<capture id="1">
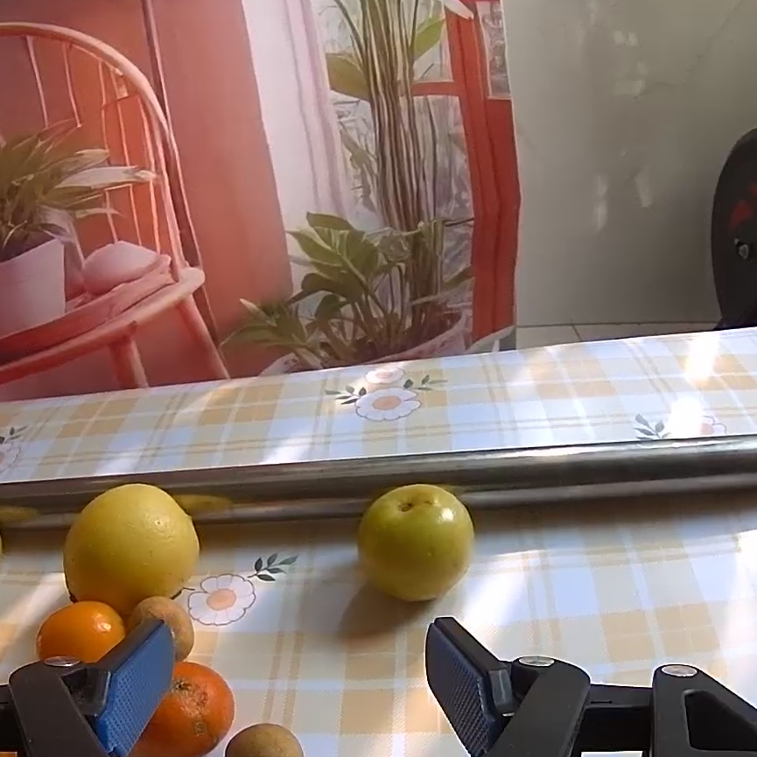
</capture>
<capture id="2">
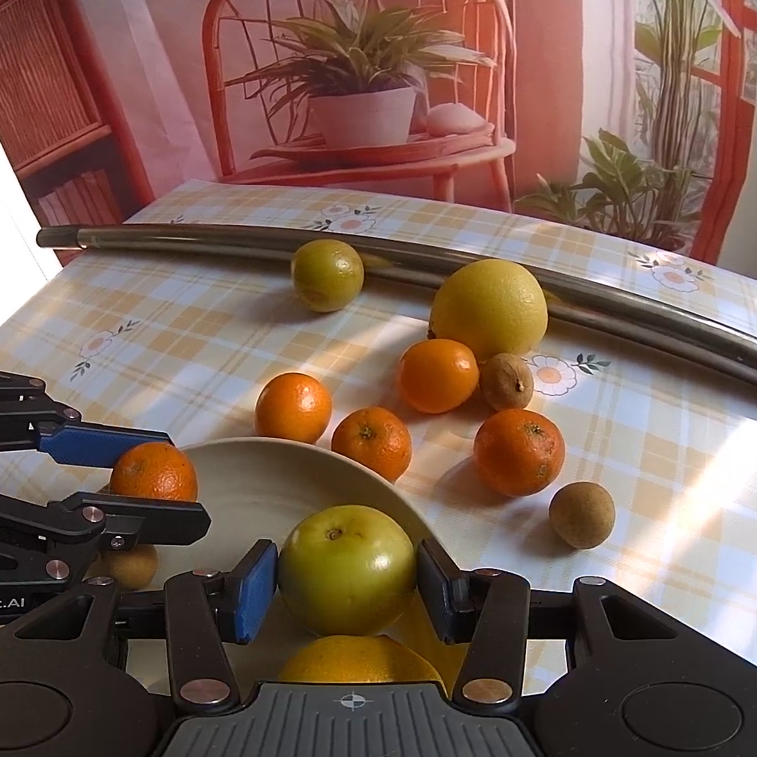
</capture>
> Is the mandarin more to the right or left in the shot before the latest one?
Left
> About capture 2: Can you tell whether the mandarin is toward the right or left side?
Right
